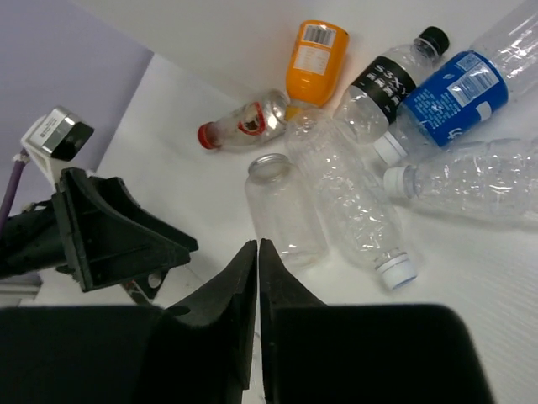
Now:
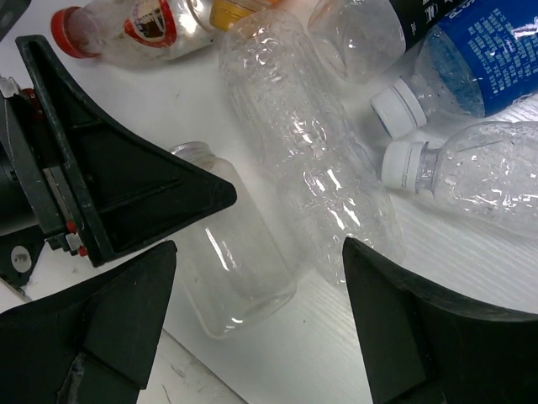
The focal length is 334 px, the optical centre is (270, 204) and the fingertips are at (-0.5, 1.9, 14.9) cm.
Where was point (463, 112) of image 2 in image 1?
[423, 143]
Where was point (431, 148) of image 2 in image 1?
[412, 168]
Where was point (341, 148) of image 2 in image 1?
[355, 176]
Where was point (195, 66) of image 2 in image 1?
[275, 146]
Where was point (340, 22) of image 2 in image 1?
[348, 111]
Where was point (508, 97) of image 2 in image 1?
[443, 130]
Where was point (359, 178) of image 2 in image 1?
[367, 190]
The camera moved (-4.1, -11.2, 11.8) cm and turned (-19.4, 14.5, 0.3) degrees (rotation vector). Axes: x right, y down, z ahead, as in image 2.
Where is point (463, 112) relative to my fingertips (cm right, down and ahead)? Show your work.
Same point in image 1: (423, 143)
Lens distortion: small
Without the rotation = (423, 143) rotated by (19.4, -14.5, -0.3) degrees = (341, 23)
Shift in x = 341 − 463 = -122 px
Pixels from centre = 341 − 270 = 71 px
Depth = (focal length × move right − pixels from centre × move ahead) / shift = (334 × (-4.1) − 71 × 11.8) / (-122) = (-1369.4 − 837.8) / (-122) = -2207.2 / (-122) = 18.1 cm
Right of the camera ≈ 10.6 cm
Down from the camera ≈ -5.1 cm
Offset = (right, down, depth) − fingertips = (10.6, -5.1, 18.1) − (-0.5, 1.9, 14.9) = (11.1, -7.0, 3.2) cm
Between the fingers? no
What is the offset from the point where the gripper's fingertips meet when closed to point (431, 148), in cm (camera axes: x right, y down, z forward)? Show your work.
Same point in image 1: (412, 168)
Lens distortion: small
Without the rotation = (412, 168) rotated by (19.4, -14.5, -0.3) degrees = (328, 51)
Shift in x = 328 − 431 = -103 px
Pixels from centre = 328 − 270 = 58 px
Depth = (focal length × move right − pixels from centre × move ahead) / shift = (334 × (-4.1) − 58 × 11.8) / (-103) = (-1369.4 − 684.4) / (-103) = -2053.8 / (-103) = 19.9 cm
Right of the camera = (x − centre x) × depth / focal length = (431 − 270) × 19.9 / 334 = 9.6 cm
Down from the camera = (y − centre y) × depth / focal length = (148 − 204) × 19.9 / 334 = -3.3 cm
Offset = (right, down, depth) − fingertips = (9.6, -3.3, 19.9) − (-0.5, 1.9, 14.9) = (10.1, -5.2, 5.0) cm
Between the fingers? no
